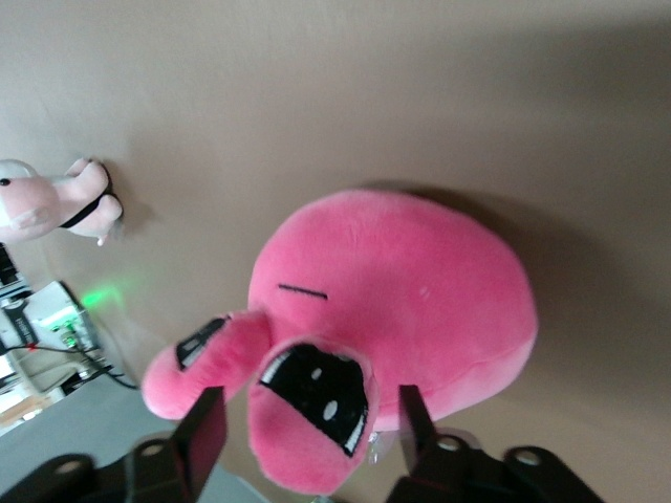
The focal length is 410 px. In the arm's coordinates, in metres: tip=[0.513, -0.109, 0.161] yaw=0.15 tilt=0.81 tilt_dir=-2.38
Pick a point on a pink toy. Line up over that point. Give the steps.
Pink toy: pixel (397, 304)
Going straight down, the gripper lands at: (316, 396)
Offset right in the image ≈ -0.002 m
Offset up in the image ≈ 0.008 m
Image right, in the arm's axes = (cos(yaw), sin(yaw)) = (cos(0.15), sin(0.15)) = (0.989, 0.149)
Image up, in the arm's axes = (-sin(yaw), cos(yaw)) = (-0.149, 0.989)
Move = offset right · image right + offset up · image up = -0.002 · (0.989, 0.149) + 0.008 · (-0.149, 0.989) = (-0.003, 0.008) m
Goal = tip + move = (0.513, -0.109) + (-0.003, 0.008) = (0.510, -0.101) m
Length of the move = √((-0.003)² + 0.008²) = 0.009 m
Lined up already (within 0.02 m)? 0.009 < 0.02, so yes
